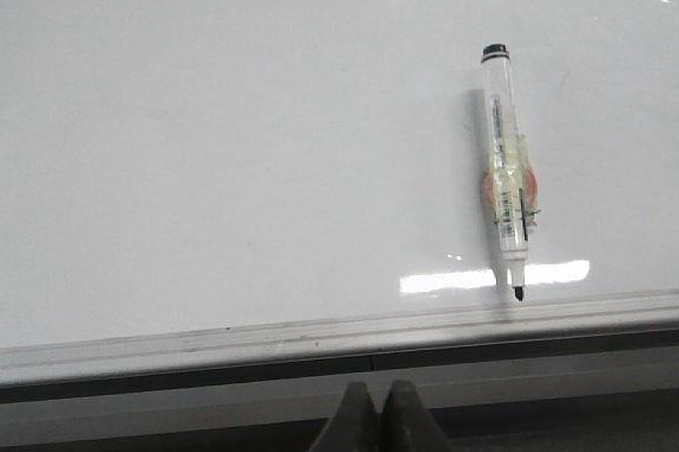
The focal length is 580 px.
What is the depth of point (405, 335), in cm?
31.6
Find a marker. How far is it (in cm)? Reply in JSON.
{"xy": [505, 159], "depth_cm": 30.7}
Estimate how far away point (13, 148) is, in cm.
32.6
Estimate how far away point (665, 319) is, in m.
0.319
